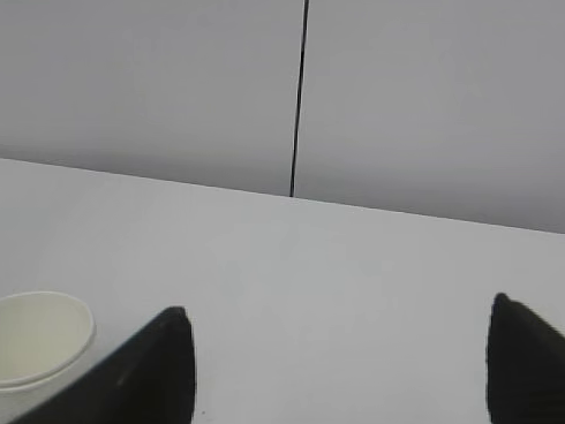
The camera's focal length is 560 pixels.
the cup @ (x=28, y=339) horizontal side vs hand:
left
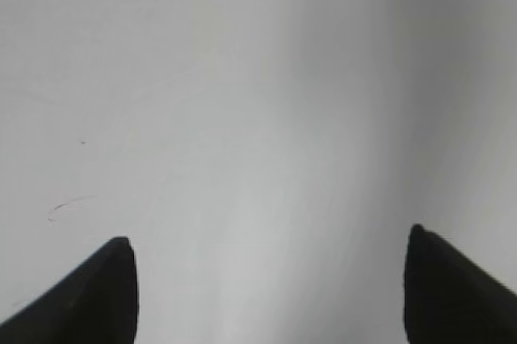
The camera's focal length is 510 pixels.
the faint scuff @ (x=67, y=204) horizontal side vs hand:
left
